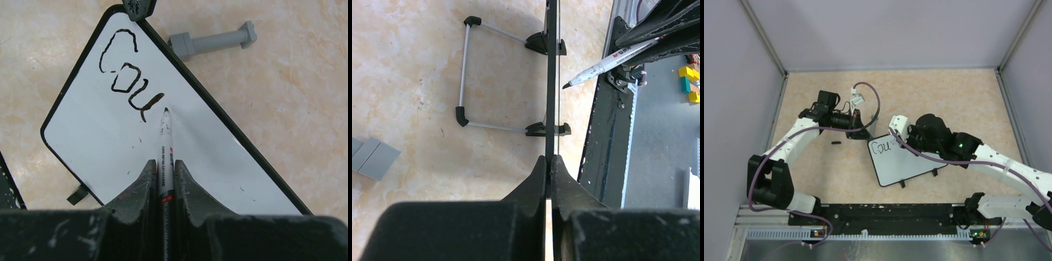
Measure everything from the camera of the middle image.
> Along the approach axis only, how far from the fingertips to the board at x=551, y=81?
49 millimeters
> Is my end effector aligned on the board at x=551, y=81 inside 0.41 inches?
no
